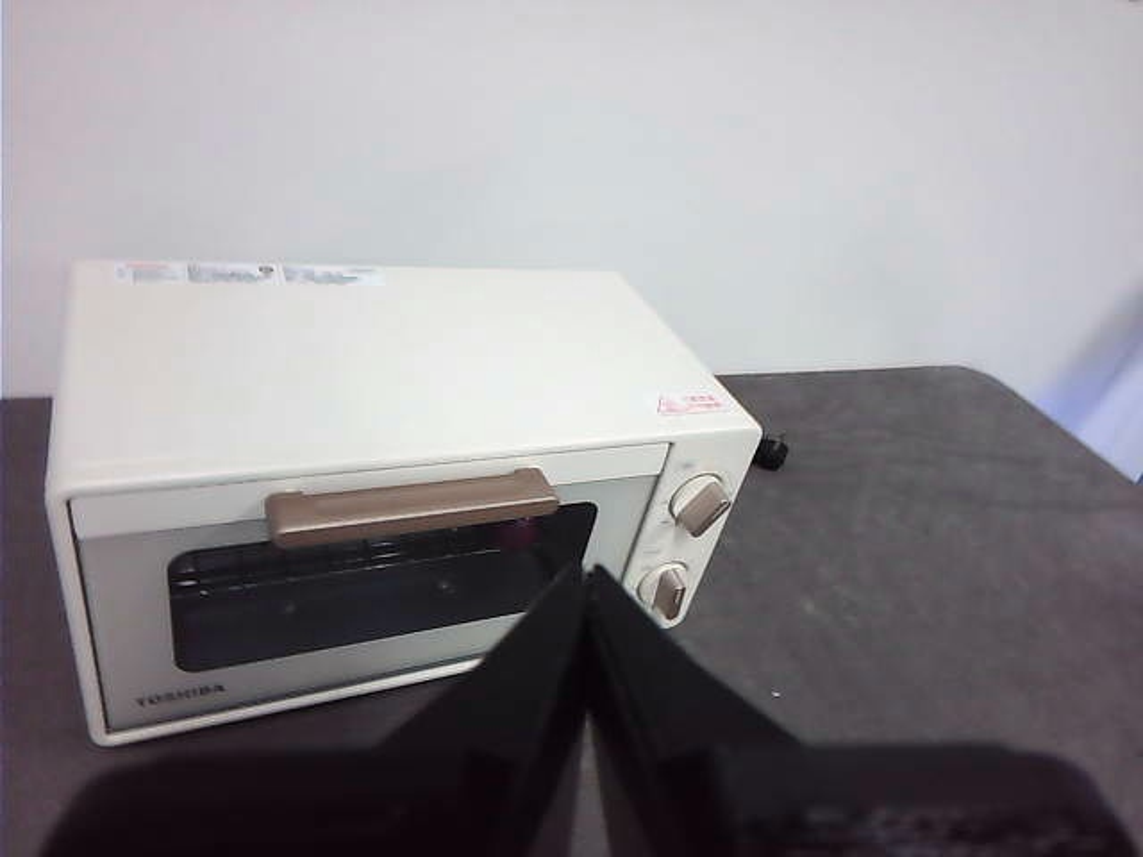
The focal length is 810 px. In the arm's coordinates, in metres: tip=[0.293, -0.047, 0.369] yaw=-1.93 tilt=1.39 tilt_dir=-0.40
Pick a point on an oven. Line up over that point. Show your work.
Oven: at (377, 357)
Where the gripper would land: below the picture
Offset right in the picture ≈ -0.091 m
Offset up in the picture ≈ 0.317 m
Picture right, in the arm's axes = (cos(yaw), sin(yaw)) = (cos(-1.93), sin(-1.93)) = (-0.352, -0.936)
Picture up, in the arm's axes = (-sin(yaw), cos(yaw)) = (0.936, -0.352)
Move = offset right · picture right + offset up · picture up = -0.091 · (-0.352, -0.936) + 0.317 · (0.936, -0.352) = (0.329, -0.026) m
Target = tip + move = (0.293, -0.047) + (0.329, -0.026) = (0.622, -0.073) m
Length of the move = √(0.329² + (-0.026)²) = 0.330 m
Lined up already (within 0.02 m)? 0.330 ≥ 0.02, so no
